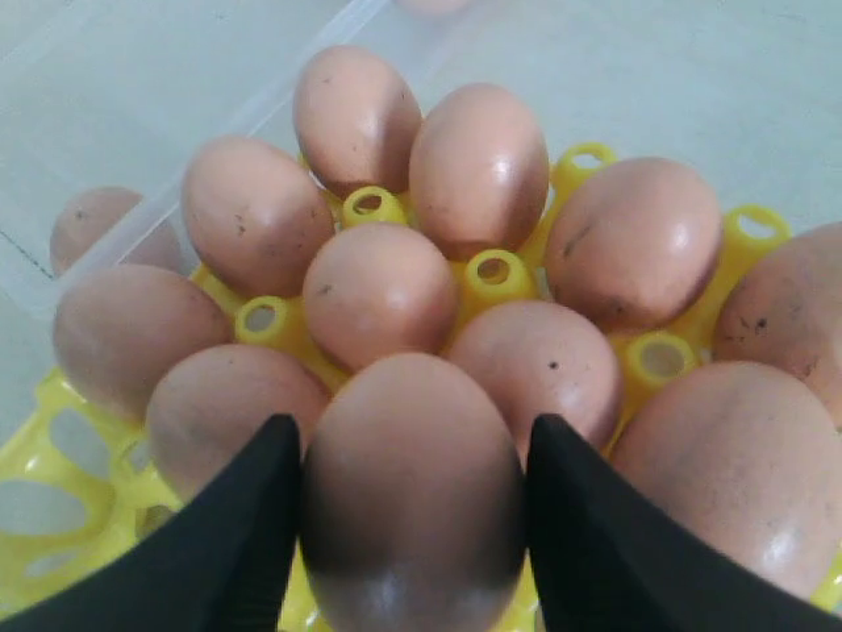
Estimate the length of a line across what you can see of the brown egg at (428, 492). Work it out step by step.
Actual size: about 3.5 cm
Opposite edges: (303, 492), (522, 492)
Size in pixels = 522 - 303 = 219 px
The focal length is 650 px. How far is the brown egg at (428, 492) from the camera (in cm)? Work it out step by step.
Distance from the camera = focal length * actual size / size in pixels = 650 * 3.5 / 219 = 10.4 cm
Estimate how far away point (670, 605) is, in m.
0.06
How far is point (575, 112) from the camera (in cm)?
26.4
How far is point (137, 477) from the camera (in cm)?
17.6
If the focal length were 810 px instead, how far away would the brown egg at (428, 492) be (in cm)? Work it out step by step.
Distance from the camera = focal length * actual size / size in pixels = 810 * 3.5 / 219 = 12.9 cm
